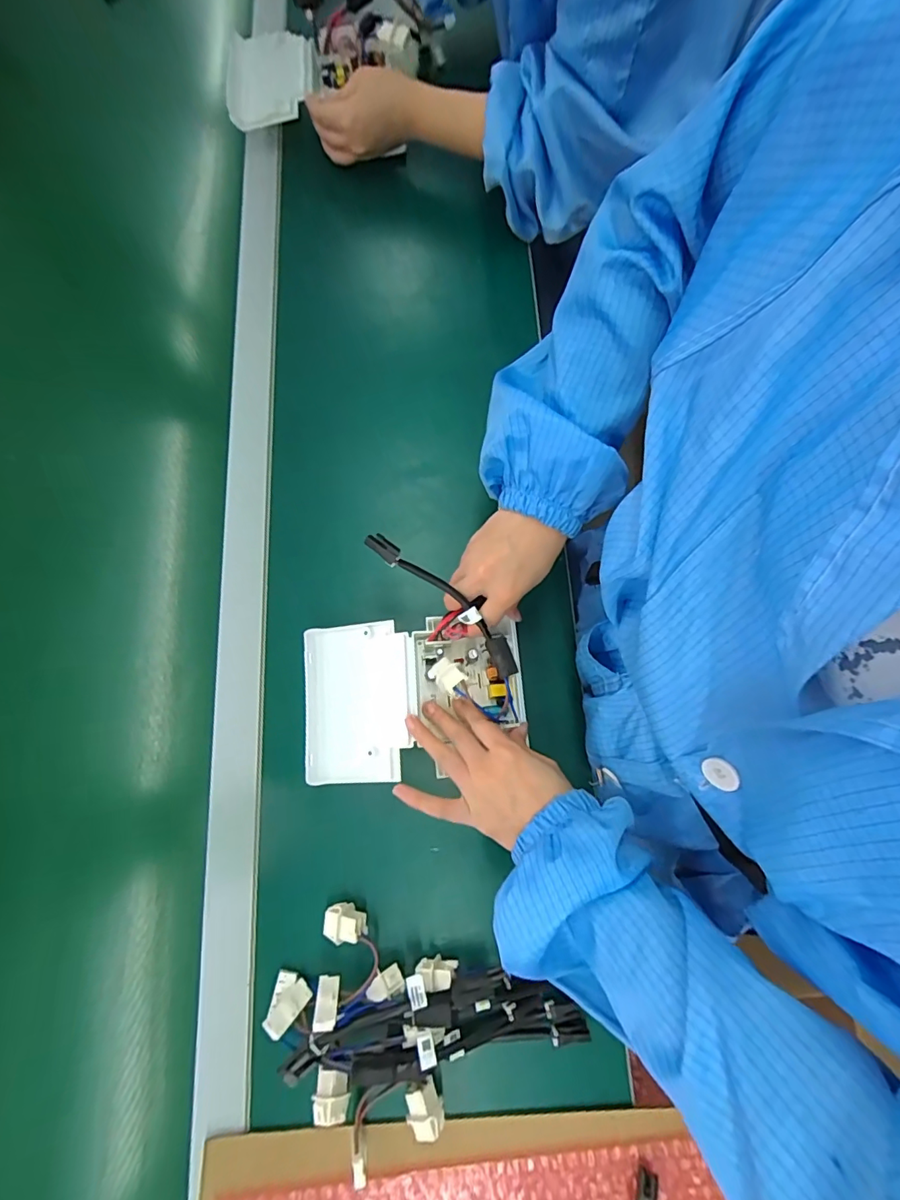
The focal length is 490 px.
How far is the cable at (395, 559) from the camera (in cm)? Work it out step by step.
Endpoints: (376, 534), (517, 672)
Real size ≈ 15.4 cm
Size in pixels = √((517 - 376)² + (672 - 534)²) = 197 px
Depth = focal length × real size / size in pixels = 490 × 15.4 / 197 = 38.3 cm
